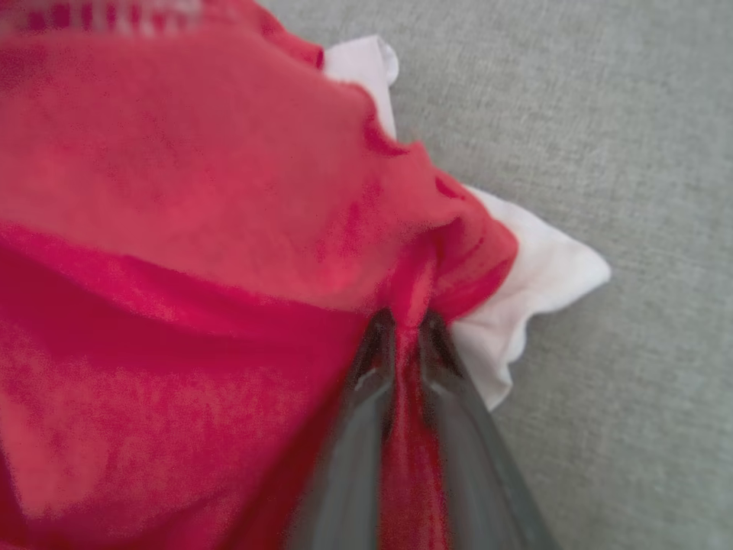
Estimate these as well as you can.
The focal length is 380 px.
Query: distance from camera to the surface at [452, 156]?
Result: ~12.4 centimetres
Query: Find the depth of the surface at [638, 381].
Result: ~9.4 centimetres
Query: Seen from the camera, which is farther off, the surface at [653, 225] or the surface at [517, 65]?
Result: the surface at [517, 65]
Query: How far off is the surface at [620, 313] from whoever took this picture?
Result: ~9.9 centimetres
Query: Depth to the surface at [715, 529], please.
Result: ~8.2 centimetres
Query: From this vantage point, how far off is the surface at [656, 81]?
Result: ~11.4 centimetres
Query: how far apart the surface at [656, 81] and the surface at [653, 225]
Result: ~5.4 centimetres
